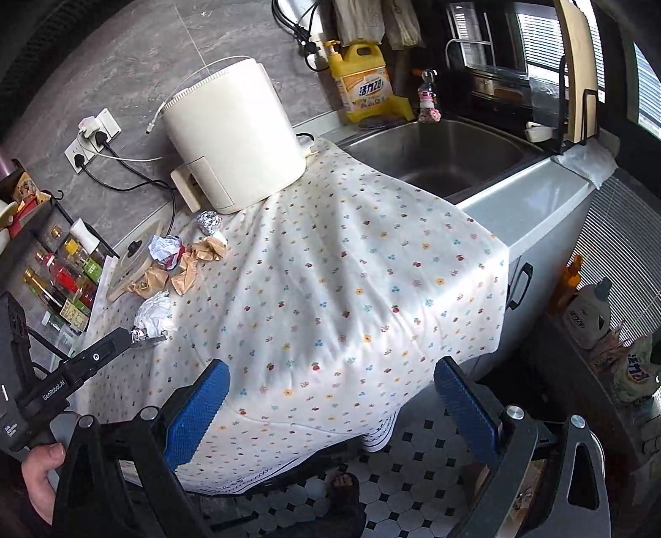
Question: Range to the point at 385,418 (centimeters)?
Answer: 31.8 centimeters.

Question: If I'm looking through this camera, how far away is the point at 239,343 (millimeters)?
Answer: 262 millimeters.

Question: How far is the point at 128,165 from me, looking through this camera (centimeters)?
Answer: 48.3 centimeters.

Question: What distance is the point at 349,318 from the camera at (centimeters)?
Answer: 23.6 centimeters.

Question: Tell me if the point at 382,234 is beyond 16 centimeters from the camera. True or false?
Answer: True.

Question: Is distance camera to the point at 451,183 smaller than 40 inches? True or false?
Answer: True.

